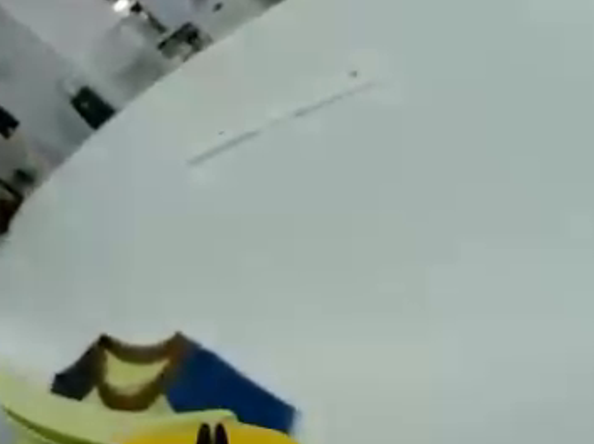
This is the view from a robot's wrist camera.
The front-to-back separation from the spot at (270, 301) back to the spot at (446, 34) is 9 cm.
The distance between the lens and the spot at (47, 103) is 240 cm.
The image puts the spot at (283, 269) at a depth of 27 cm.
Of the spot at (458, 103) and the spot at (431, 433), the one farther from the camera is the spot at (458, 103).
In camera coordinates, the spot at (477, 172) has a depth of 23 cm.
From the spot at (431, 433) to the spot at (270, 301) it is 15 cm.
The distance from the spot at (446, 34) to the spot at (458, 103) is 14 cm.
